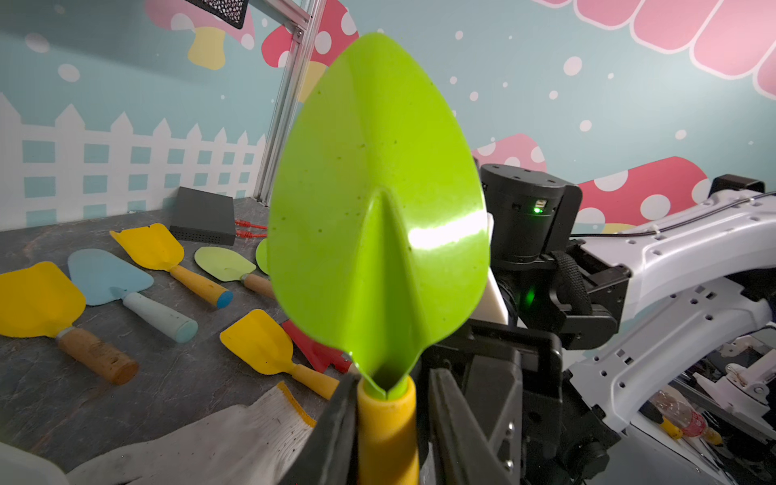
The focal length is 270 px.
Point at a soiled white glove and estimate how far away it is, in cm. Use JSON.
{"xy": [241, 447], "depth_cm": 26.4}
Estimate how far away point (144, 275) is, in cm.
38.0
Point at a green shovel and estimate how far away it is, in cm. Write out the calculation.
Position in the image: (378, 255)
Endpoints: (269, 266), (488, 252)
Size in pixels = √((488 - 269)² + (266 - 252)²) = 219 px
True size ≈ 6.4 cm
Depth = focal length × true size / size in pixels = 270 × 6.4 / 219 = 7.9 cm
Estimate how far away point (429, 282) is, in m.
0.073
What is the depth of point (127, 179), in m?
0.491
